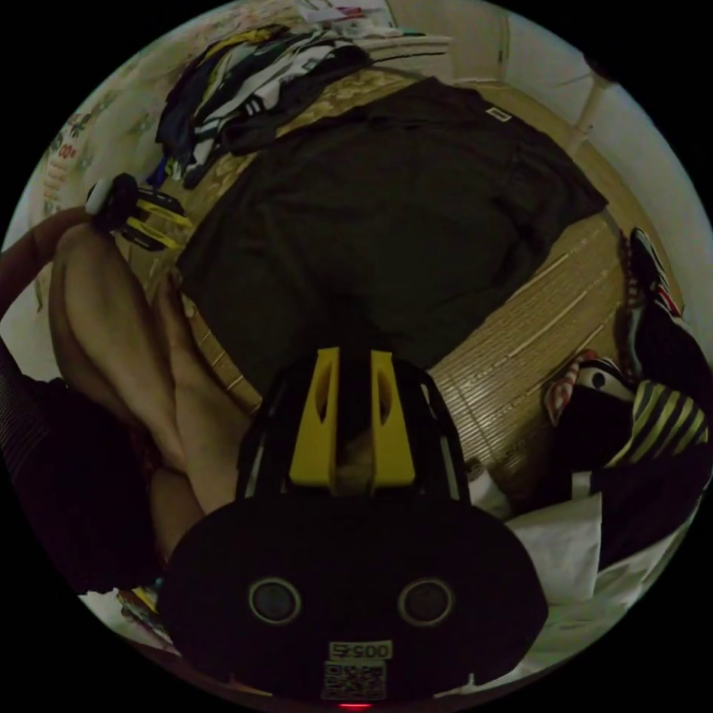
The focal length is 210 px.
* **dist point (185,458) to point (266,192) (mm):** 406
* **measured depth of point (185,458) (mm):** 213
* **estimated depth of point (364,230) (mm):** 224
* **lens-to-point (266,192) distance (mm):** 250
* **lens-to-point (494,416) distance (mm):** 201
